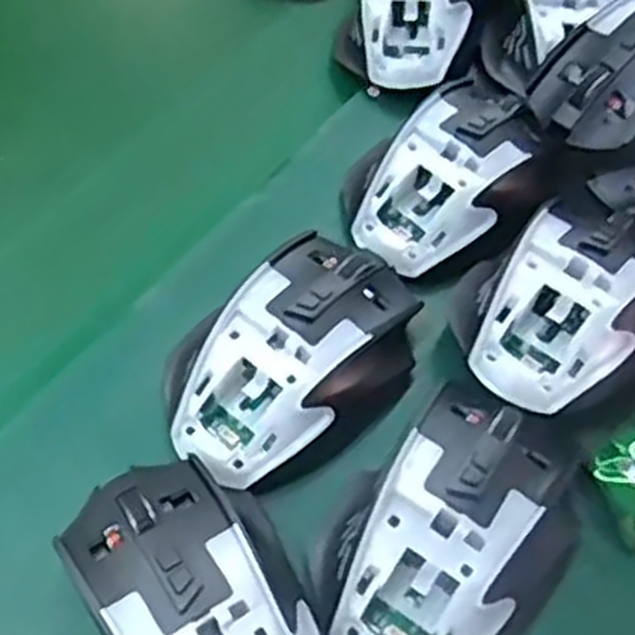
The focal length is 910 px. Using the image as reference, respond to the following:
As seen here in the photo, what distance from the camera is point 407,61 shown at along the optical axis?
460 millimetres

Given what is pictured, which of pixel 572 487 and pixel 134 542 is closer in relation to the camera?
pixel 134 542

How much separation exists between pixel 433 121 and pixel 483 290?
0.088m

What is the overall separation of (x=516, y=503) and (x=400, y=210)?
14.5 centimetres

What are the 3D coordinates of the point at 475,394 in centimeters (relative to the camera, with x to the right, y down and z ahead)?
(6.1, 2.9, 35.8)

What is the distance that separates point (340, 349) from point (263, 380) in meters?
0.032

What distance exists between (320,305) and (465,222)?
0.086 metres

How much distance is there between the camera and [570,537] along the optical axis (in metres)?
0.351

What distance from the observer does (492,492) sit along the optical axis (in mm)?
322

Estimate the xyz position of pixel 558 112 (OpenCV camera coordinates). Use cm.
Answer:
(11.0, -9.4, 41.7)

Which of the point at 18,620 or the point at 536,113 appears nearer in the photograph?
the point at 18,620

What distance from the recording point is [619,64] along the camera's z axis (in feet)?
1.322

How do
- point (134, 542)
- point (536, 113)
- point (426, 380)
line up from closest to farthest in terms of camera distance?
point (134, 542)
point (426, 380)
point (536, 113)

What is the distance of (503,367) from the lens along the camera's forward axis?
0.353 meters

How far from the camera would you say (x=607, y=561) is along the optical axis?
0.351 m

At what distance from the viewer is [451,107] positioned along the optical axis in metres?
0.420

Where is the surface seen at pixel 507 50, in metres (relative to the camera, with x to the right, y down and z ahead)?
(0.099, -0.140, 0.475)

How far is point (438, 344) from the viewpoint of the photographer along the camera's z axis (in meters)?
0.387

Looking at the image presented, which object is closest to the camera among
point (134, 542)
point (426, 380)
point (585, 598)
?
point (134, 542)

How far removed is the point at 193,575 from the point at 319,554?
2.12 inches

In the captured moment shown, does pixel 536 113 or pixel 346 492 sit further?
pixel 536 113

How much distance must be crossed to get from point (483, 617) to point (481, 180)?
0.181 meters

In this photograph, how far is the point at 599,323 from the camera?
1.148ft
